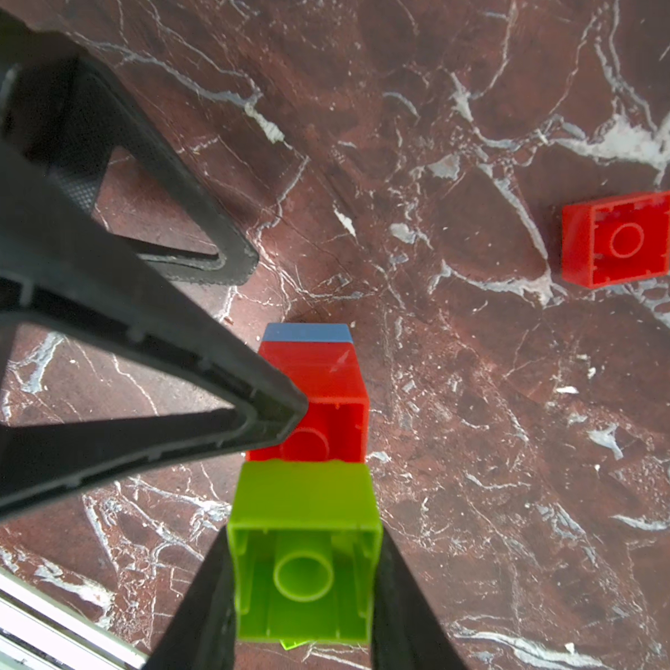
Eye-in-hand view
Input: In a depth image where larger numbers mean farther from the camera, which would have the larger value, the lime green brick located at (x=304, y=524) or the red block located at (x=617, y=231)?
Output: The red block.
Input: Which would a tape measure from the camera show a smaller reading for, the red block located at (x=617, y=231) or the lime green brick located at (x=304, y=524)?
Output: The lime green brick.
Input: If a robot asked for the item further right, in the camera's view, chose wrongly, which did it take, the red block located at (x=617, y=231) or the lime green brick located at (x=304, y=524)?
Output: The lime green brick.
Input: Pushing the lime green brick located at (x=304, y=524) away from the red block located at (x=617, y=231): left or right, camera view?
Output: Left.
